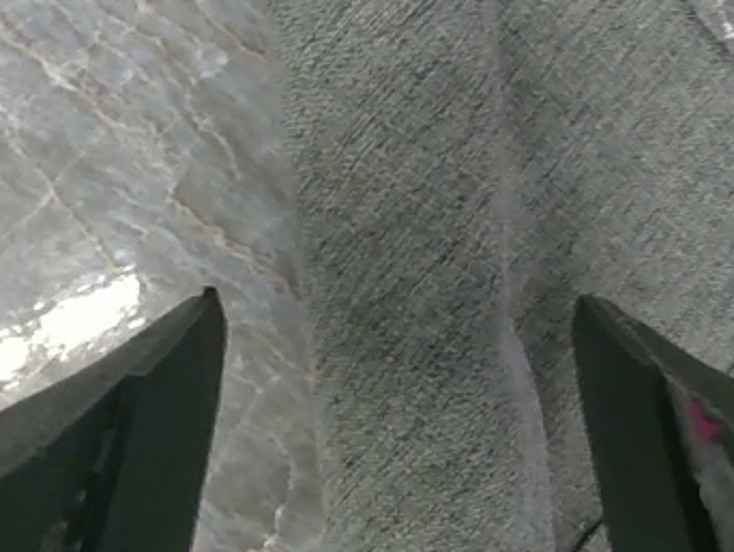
Lateral offset direction of the cloth at (x=580, y=69) relative to the TCP: left or right?
Answer: Right.
how far ahead of the gripper tips is the cloth at (x=580, y=69) along its axis
Answer: 61mm.
